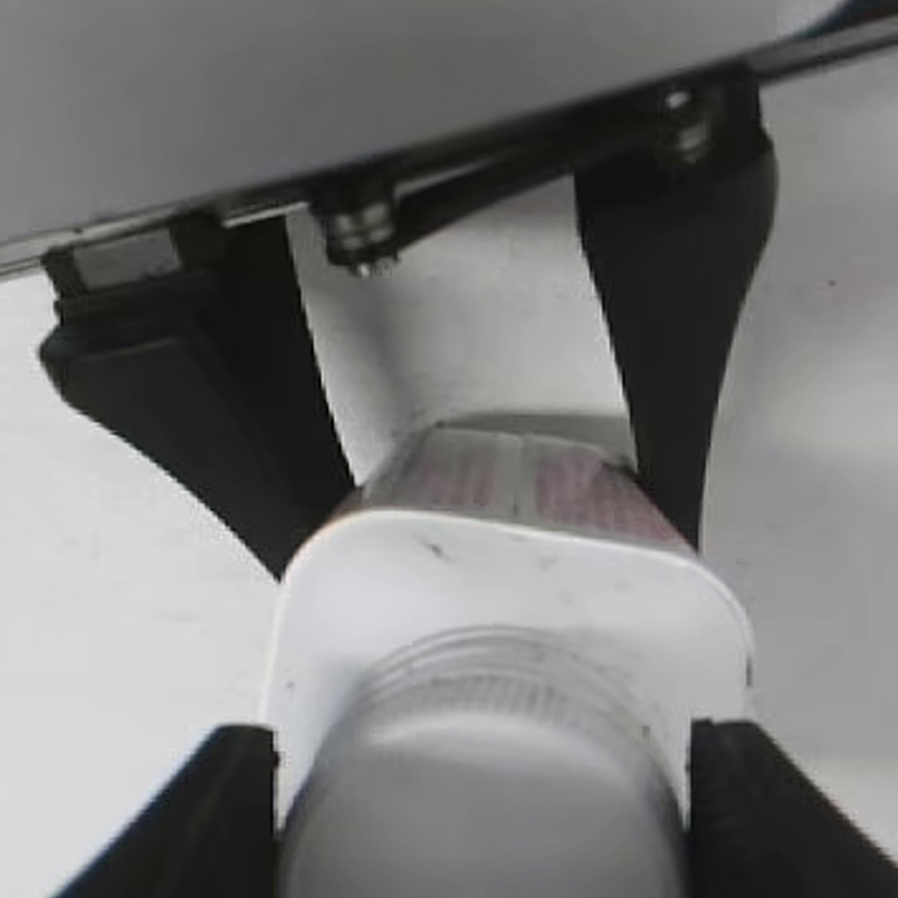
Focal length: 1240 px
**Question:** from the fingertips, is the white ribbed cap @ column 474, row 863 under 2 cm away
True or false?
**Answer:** true

